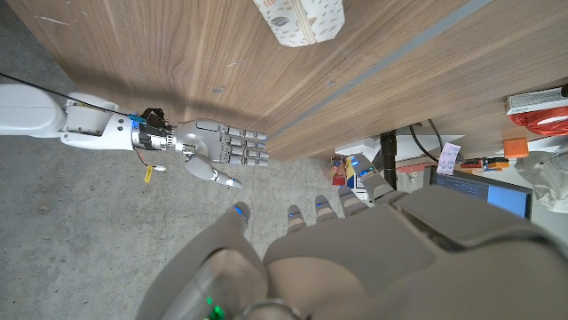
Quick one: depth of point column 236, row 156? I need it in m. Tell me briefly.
Point column 236, row 156 sits about 0.49 m away.
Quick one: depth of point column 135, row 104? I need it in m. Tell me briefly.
Point column 135, row 104 sits about 0.50 m away.
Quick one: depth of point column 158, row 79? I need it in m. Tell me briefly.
Point column 158, row 79 sits about 0.38 m away.
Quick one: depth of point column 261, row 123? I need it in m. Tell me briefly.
Point column 261, row 123 sits about 0.56 m away.
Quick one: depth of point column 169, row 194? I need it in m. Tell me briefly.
Point column 169, row 194 sits about 0.77 m away.
